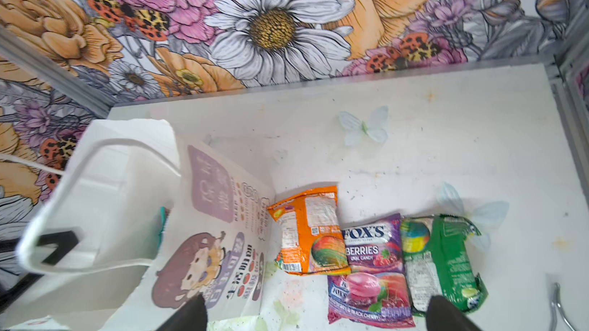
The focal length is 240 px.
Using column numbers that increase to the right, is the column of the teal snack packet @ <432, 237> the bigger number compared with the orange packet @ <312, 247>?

yes

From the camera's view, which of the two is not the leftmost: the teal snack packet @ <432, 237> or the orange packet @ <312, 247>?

the teal snack packet

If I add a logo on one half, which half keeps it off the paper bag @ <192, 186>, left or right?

right

